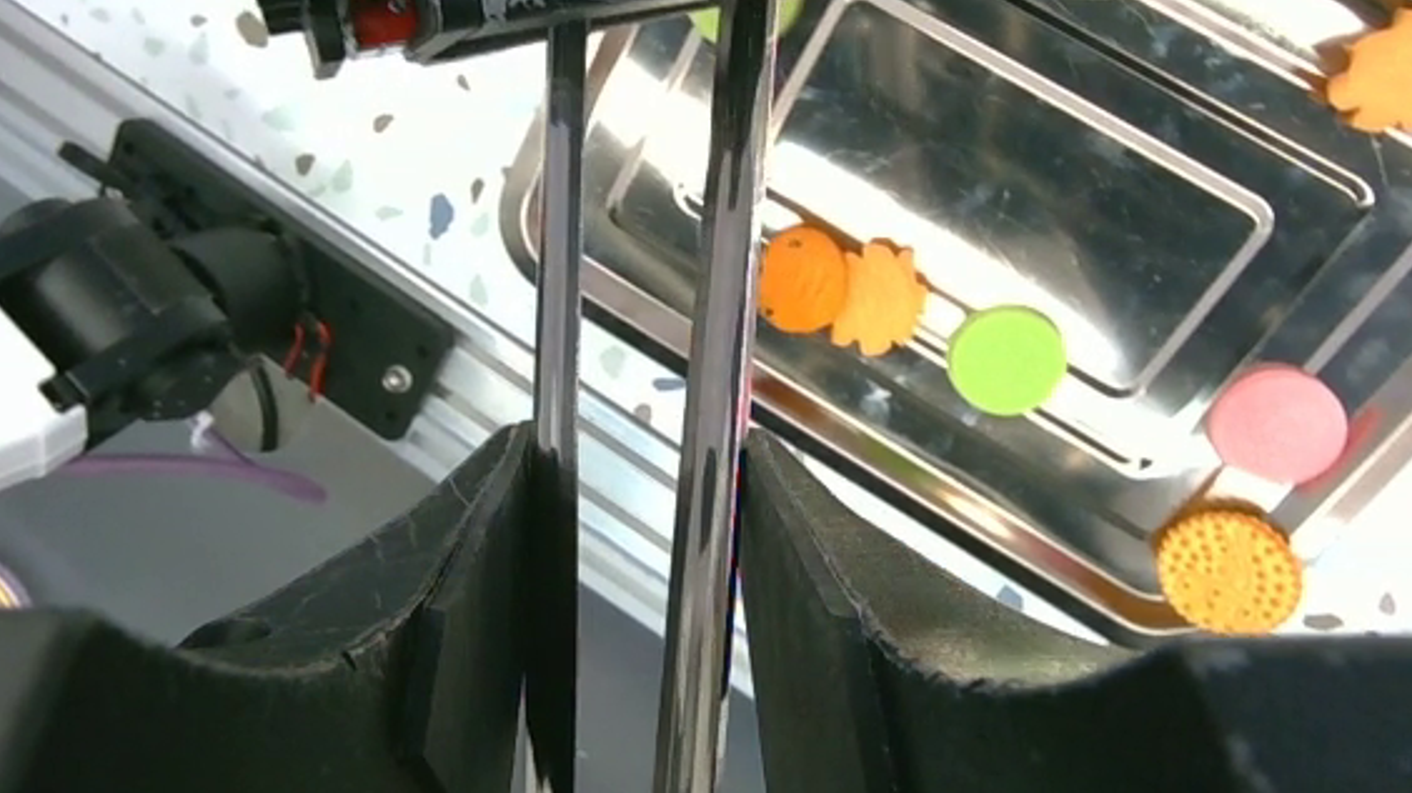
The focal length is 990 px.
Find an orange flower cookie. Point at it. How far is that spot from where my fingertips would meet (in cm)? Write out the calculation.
Where the fingertips would meet: at (636, 451), depth ≈ 14.9 cm
Orange flower cookie: at (1380, 93), depth ≈ 31.6 cm
Ahead = object depth - fingertip depth = 31.6 - 14.9 = 16.7 cm
Right of the fingertips ≈ 24.0 cm
Down from the fingertips ≈ -9.6 cm
Straight-line distance = sqrt(ahead^2 + right^2 + down^2) = sqrt(16.7^2 + 24.0^2 + (-9.6)^2) = 30.8 cm
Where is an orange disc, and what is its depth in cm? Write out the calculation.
Location: (802, 268)
Edge pixels: (803, 226), (803, 333)
Apparent size = 333 - 226 = 107 px
Actual size ≈ 4.3 cm
Depth = focal length * actual size / apparent size = 990 * 4.3 / 107 = 39.8 cm
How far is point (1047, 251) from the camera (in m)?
0.38
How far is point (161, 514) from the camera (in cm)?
55.4
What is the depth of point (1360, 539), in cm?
37.2
